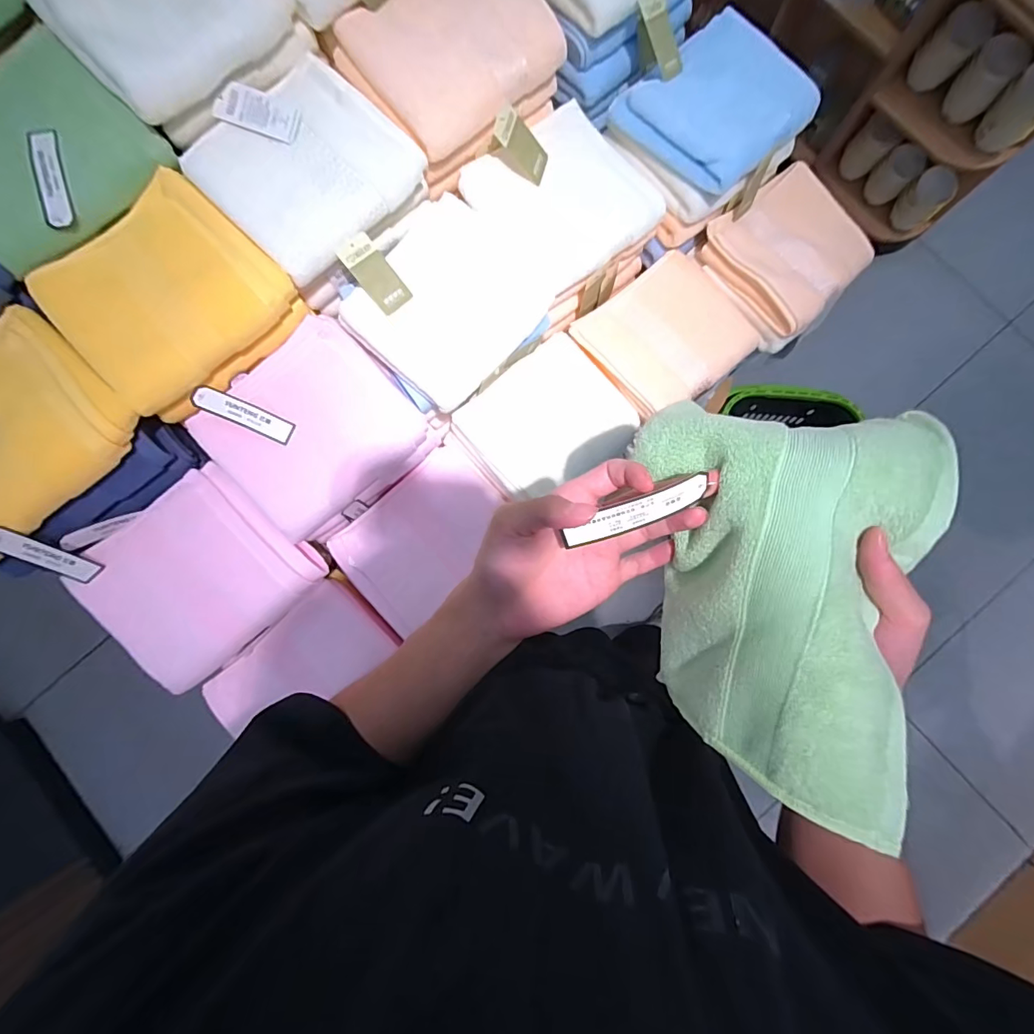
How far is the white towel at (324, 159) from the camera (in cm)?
47.8
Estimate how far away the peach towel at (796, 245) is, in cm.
59.4
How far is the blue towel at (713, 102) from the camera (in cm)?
53.5
